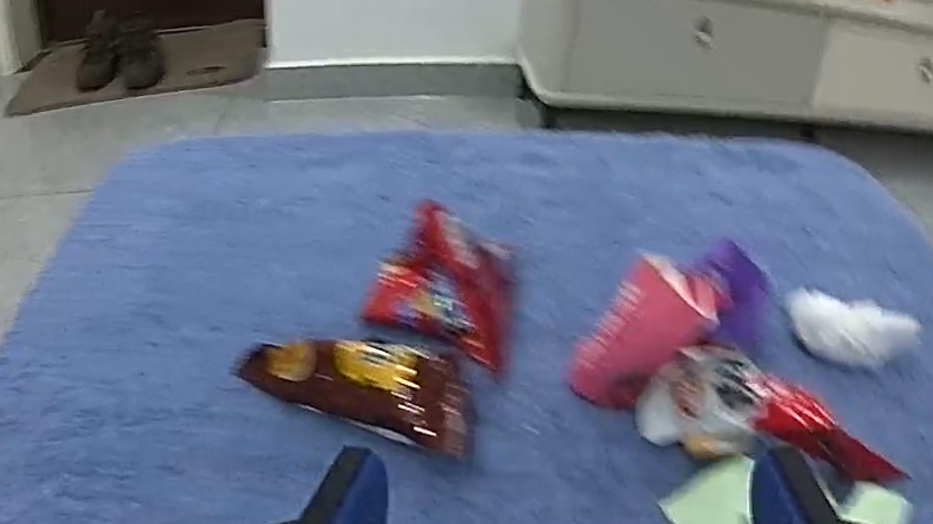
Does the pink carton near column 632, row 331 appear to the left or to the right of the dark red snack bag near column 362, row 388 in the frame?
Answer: Right
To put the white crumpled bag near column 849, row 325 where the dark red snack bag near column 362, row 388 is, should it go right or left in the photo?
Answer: Left
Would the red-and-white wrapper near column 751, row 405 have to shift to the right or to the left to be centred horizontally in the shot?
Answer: Left
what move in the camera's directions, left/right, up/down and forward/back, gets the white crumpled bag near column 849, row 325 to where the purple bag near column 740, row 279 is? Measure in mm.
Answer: Left 71 mm, then up 25 mm, then back 48 mm
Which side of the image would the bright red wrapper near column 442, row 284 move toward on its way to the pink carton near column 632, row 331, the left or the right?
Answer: Right
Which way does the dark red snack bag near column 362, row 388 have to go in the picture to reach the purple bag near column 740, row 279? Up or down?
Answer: Up
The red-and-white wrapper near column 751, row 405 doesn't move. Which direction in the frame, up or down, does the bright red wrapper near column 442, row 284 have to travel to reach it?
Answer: Down
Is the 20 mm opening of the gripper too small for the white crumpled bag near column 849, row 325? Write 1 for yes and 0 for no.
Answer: 1
